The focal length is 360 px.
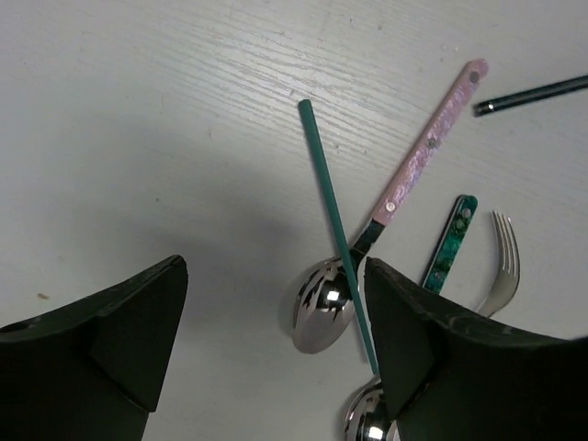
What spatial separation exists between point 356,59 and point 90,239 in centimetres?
19.9

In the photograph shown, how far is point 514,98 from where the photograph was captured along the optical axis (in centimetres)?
21.8

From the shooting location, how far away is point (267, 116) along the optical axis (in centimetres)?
21.8

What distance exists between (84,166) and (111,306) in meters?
0.160

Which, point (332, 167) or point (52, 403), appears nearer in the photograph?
point (52, 403)

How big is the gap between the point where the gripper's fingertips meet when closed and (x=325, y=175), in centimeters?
9.6

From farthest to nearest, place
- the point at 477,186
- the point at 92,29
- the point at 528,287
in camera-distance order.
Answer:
the point at 528,287, the point at 477,186, the point at 92,29

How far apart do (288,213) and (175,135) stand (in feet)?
0.278

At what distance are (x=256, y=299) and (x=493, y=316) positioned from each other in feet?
0.572

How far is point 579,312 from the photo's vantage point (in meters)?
0.267

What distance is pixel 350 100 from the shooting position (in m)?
0.220

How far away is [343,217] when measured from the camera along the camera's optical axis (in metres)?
0.237

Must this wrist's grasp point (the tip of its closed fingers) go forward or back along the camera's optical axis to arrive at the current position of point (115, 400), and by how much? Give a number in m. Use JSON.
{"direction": "back", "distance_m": 0.060}

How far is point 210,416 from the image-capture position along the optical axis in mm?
265

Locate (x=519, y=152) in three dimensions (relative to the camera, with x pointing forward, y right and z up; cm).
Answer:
(23.5, 15.3, 4.7)

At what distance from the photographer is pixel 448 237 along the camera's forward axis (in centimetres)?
23.9

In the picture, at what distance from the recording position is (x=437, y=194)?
0.238m

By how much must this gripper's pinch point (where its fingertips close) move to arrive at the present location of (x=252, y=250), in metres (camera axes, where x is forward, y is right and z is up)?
(0.088, -0.018, -0.001)

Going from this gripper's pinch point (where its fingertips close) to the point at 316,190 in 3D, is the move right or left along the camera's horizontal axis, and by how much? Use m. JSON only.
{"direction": "right", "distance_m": 0.024}

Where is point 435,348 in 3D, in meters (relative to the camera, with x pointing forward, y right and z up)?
(0.075, 0.031, -0.026)

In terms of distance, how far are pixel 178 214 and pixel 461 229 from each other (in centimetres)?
18.5

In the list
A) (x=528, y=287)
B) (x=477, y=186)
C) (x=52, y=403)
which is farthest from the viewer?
(x=528, y=287)

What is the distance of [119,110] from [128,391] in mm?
171

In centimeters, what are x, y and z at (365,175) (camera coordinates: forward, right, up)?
(23.1, 5.0, 3.1)

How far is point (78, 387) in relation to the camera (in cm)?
7.3

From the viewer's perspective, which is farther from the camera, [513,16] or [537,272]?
[537,272]

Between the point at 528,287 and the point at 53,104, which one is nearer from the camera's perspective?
the point at 53,104
